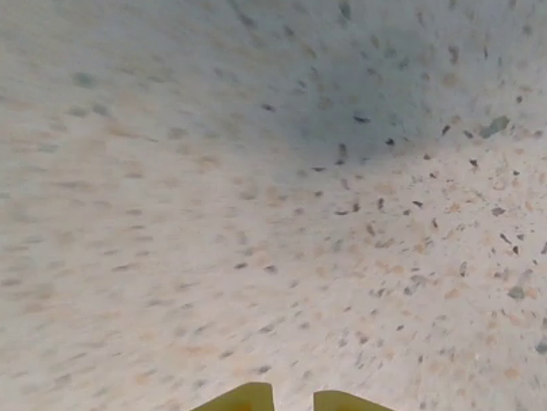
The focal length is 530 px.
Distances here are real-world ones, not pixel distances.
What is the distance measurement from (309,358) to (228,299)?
0.029 meters

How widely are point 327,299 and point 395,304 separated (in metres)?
0.019

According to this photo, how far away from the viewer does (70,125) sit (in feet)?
0.491

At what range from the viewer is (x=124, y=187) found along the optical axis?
0.151 meters

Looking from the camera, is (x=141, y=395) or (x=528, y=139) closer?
(x=528, y=139)

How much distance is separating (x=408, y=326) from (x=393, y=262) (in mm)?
19

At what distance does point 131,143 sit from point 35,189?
33 mm

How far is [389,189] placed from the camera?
138 mm

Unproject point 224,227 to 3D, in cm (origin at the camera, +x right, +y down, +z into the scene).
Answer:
(-1.3, 0.6, 14.8)

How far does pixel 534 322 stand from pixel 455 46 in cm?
7.5

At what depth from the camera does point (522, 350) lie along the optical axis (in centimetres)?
14.0

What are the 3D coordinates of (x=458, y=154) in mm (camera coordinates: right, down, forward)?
(47, -13, 133)

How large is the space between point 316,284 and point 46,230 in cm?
8.1

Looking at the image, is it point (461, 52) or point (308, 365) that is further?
point (308, 365)

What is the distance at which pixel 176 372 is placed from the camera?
0.159 meters

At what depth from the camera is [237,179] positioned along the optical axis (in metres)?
0.144

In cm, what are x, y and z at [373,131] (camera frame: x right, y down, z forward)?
(2.6, -1.9, 13.6)

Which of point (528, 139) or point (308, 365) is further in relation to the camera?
point (308, 365)

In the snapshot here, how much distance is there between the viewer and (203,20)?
0.138m

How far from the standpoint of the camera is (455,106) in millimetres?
131

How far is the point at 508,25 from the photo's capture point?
12.6 cm
